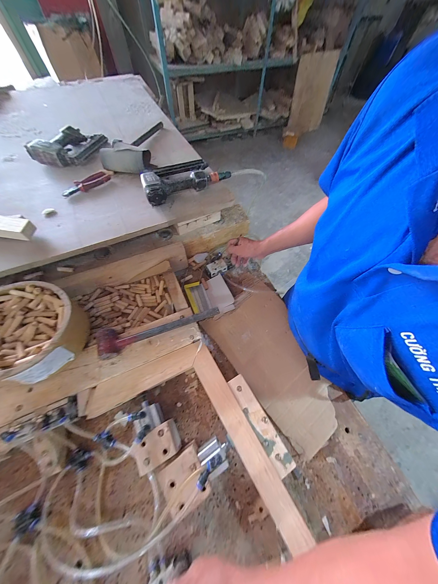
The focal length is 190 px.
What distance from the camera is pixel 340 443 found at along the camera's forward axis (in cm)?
44.6

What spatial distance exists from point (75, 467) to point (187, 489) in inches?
10.52

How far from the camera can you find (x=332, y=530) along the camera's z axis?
1.237 feet

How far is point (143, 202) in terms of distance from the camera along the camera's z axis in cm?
59.6

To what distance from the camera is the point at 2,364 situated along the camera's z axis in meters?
0.388

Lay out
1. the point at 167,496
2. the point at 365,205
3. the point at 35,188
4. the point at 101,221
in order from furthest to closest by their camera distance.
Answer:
the point at 35,188 > the point at 101,221 > the point at 167,496 > the point at 365,205

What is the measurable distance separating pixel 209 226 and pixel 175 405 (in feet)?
1.844

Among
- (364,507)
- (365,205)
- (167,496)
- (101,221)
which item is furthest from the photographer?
(101,221)

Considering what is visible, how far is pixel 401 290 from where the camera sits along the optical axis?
184 millimetres

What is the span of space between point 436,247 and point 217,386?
0.449m

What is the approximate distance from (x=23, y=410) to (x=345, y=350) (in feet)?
2.200

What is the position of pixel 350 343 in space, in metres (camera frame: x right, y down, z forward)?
(0.188, 0.073, 0.267)

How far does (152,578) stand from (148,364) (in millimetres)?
365

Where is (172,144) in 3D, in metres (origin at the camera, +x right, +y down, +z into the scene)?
(-0.196, -0.626, 0.793)

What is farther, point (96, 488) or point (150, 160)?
point (150, 160)

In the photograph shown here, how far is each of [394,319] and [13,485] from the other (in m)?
0.769

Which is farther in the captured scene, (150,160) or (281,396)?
(150,160)

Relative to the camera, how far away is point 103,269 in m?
0.562

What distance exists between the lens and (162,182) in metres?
0.552

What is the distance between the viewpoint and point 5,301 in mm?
438

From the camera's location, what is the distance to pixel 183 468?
373mm

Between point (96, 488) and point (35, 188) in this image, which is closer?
point (96, 488)

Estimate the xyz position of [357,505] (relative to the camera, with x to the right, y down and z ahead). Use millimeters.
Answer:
(292, 453, 396)
